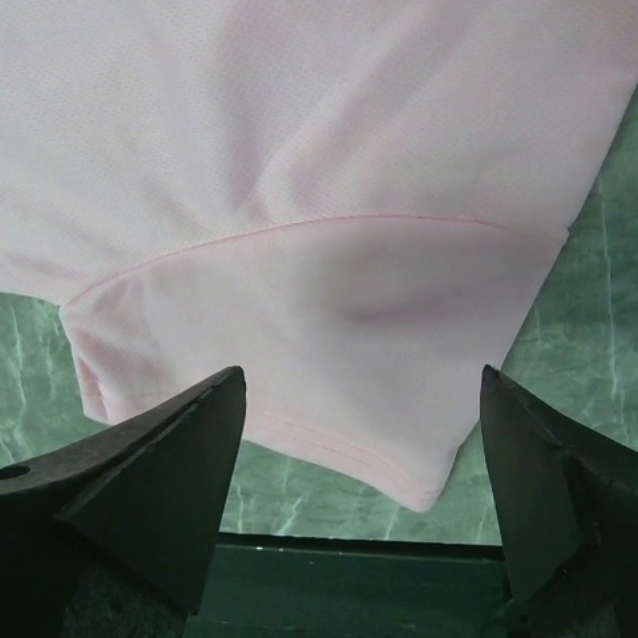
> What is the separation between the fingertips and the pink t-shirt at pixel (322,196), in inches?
2.4
